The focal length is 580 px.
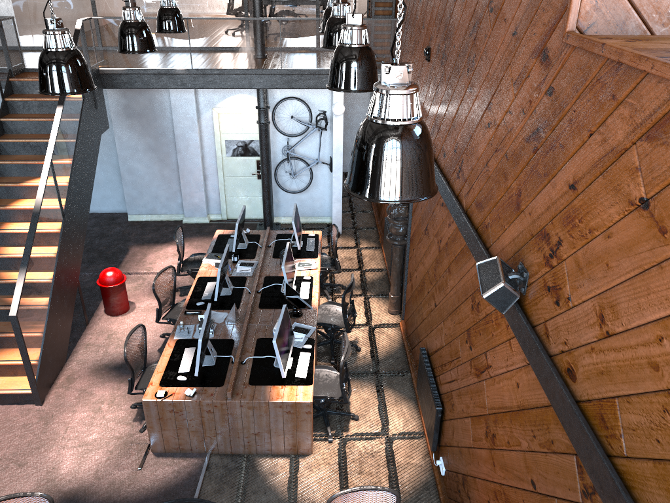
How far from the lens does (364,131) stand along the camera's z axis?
2.57m

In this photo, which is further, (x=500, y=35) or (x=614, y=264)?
(x=500, y=35)

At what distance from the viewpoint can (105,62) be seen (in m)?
8.87

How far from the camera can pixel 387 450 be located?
6.33 meters

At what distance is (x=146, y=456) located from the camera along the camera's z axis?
620cm

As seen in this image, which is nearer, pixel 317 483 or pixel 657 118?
pixel 657 118

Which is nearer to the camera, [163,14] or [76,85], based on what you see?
[76,85]

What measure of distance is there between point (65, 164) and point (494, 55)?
5.90m

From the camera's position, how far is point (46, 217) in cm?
713

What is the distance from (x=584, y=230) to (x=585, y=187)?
0.66 ft

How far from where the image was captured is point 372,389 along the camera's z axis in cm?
722

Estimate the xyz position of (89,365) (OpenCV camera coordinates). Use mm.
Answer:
(-3204, 1489, 7568)

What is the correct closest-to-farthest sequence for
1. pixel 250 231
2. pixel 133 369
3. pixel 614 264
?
1. pixel 614 264
2. pixel 133 369
3. pixel 250 231

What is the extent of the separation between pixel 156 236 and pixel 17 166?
333 centimetres

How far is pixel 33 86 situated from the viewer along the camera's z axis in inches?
334

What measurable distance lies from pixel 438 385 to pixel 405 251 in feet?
9.76

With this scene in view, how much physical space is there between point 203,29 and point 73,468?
20.4ft

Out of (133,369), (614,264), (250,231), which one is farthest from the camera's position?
(250,231)

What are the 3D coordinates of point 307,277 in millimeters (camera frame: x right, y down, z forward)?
(-390, 362, 8131)

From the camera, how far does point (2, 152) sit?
8136 mm

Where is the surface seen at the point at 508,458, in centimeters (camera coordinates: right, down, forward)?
(116, 138, 388)

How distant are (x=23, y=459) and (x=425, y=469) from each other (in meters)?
4.26

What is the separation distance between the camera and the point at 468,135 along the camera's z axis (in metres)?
4.82
